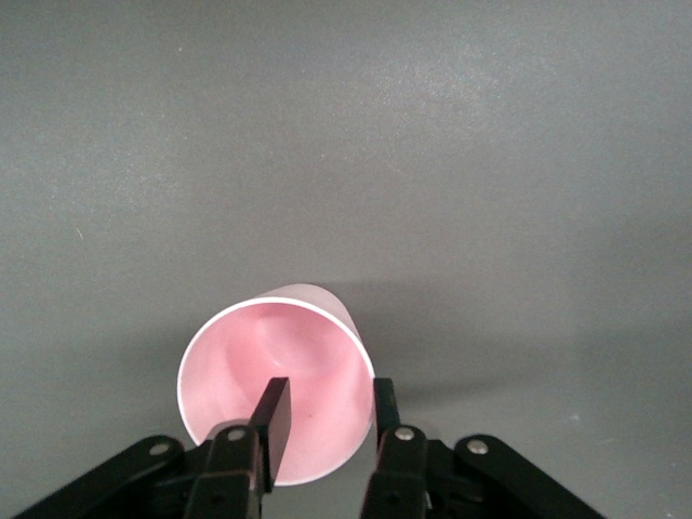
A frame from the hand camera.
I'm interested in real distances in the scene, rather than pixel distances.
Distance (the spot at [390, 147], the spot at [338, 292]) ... 0.087 metres
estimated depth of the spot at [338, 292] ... 0.242 metres
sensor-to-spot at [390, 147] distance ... 0.234 metres
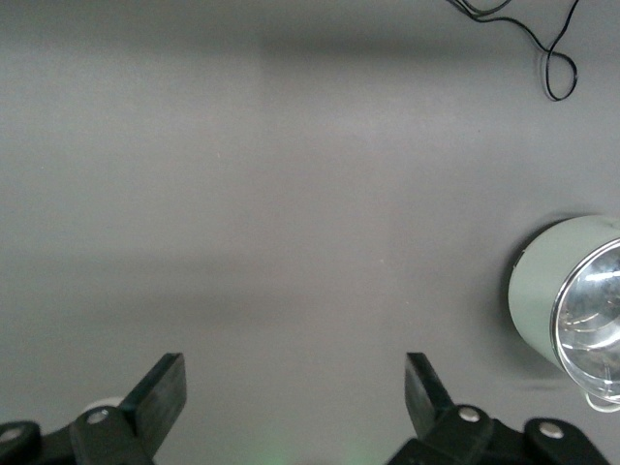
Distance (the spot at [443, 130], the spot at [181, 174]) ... 0.415 metres
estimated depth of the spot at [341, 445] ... 0.693 metres
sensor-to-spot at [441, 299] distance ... 0.639 metres
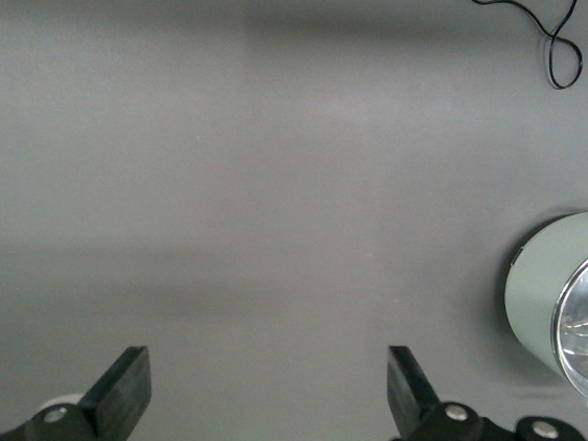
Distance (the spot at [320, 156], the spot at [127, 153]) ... 0.284 metres
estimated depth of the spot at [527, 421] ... 0.103 metres
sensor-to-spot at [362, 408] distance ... 0.680 metres
